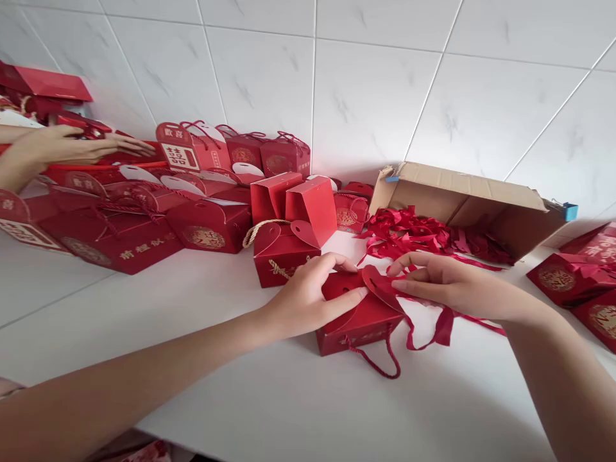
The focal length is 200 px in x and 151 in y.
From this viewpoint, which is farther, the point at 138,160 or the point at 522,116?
the point at 138,160

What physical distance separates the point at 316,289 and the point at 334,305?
27 millimetres

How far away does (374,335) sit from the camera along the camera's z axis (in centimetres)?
22.0

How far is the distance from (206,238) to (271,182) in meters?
0.169

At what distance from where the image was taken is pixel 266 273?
1.039ft

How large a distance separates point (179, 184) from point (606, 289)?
0.785 metres

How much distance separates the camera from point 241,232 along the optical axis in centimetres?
40.1

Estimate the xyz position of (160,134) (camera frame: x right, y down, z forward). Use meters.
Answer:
(-0.299, -0.272, 0.523)

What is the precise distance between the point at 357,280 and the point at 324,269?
5.8cm

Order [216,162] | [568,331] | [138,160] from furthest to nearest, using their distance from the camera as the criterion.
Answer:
[138,160]
[216,162]
[568,331]

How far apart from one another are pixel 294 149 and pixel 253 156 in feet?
0.392

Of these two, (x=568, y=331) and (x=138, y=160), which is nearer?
(x=568, y=331)

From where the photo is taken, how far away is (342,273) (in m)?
0.261

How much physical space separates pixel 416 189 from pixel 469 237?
0.215 m

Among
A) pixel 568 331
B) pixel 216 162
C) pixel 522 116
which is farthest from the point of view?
pixel 216 162

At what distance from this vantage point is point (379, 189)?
1.365ft

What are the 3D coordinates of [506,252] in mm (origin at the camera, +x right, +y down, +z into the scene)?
(438, 66, 360)

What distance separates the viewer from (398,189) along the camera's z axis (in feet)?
1.692

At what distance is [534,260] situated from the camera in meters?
0.385

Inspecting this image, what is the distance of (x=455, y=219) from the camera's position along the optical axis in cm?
48.9

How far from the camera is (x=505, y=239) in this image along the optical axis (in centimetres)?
39.4

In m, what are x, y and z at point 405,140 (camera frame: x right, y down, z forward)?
(0.229, -0.288, 0.442)
